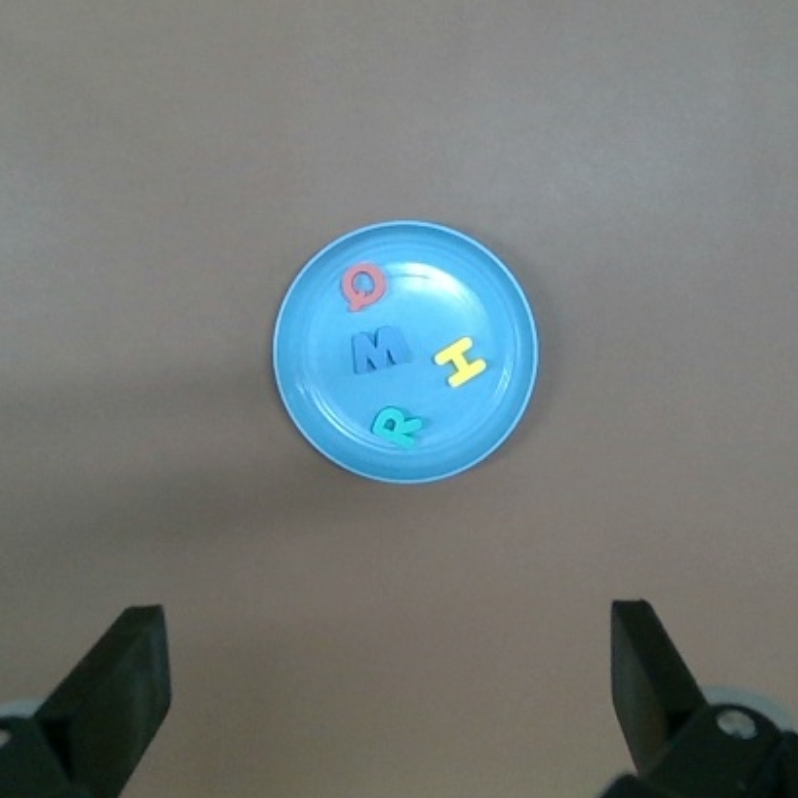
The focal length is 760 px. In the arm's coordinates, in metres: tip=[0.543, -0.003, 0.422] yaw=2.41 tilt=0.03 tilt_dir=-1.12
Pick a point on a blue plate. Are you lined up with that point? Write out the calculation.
Blue plate: at (404, 344)
Where the gripper would land: (436, 359)
Error right in the image: about -0.024 m
Error up in the image: about 0.012 m
Image right, in the arm's axes = (cos(yaw), sin(yaw)) = (cos(2.41), sin(2.41)) = (-0.744, 0.668)
Image up, in the arm's axes = (-sin(yaw), cos(yaw)) = (-0.668, -0.744)
Move = error right * image right + error up * image up = -0.024 * (-0.744, 0.668) + 0.012 * (-0.668, -0.744) = (0.010, -0.025) m
Target = tip + move = (0.543, -0.003) + (0.010, -0.025) = (0.553, -0.028) m
Length of the move = sqrt(0.010^2 + (-0.025)^2) = 0.027 m
Lined up (within 0.02 m)? 0.027 >= 0.02, so no
